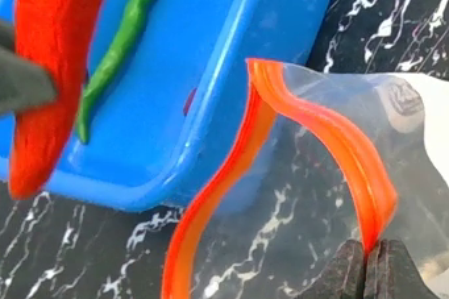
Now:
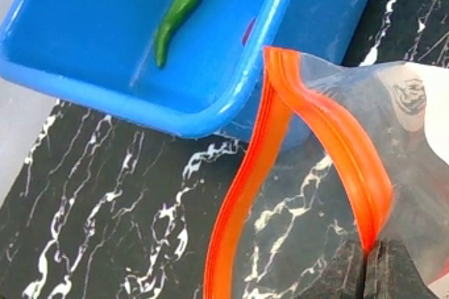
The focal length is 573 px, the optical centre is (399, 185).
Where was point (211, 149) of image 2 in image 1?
[155, 218]
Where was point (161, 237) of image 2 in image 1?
out of view
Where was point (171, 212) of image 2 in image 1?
[116, 286]
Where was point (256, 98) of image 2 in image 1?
[199, 167]
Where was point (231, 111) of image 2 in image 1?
[175, 181]
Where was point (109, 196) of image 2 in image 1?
[49, 274]
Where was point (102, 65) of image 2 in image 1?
hidden
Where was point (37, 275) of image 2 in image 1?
out of view
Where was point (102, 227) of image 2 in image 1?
out of view
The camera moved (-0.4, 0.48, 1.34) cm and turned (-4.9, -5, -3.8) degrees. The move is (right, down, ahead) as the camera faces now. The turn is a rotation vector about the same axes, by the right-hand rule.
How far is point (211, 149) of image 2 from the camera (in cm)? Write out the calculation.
Match in image 1: (155, 218)
Lens distortion: small
Without the rotation = (155, 218) rotated by (4.9, 5, 3.8) degrees = (212, 155)
Disparity in y = 155 - 149 = 6 px, too small to triangulate
Estimated depth ~ 53.0 cm
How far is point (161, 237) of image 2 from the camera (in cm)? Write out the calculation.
Match in image 1: out of view, so can't triangulate
Estimated depth ~ 52.2 cm
